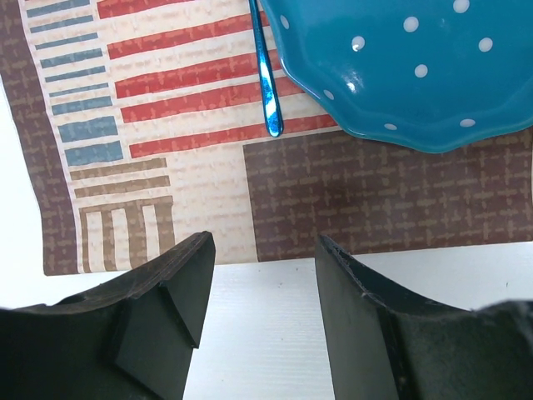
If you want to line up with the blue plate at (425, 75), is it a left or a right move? Confirmed: right.
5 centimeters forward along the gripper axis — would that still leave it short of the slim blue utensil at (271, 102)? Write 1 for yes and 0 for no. 1
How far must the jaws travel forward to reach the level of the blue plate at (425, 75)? The blue plate at (425, 75) is 100 millimeters ahead.
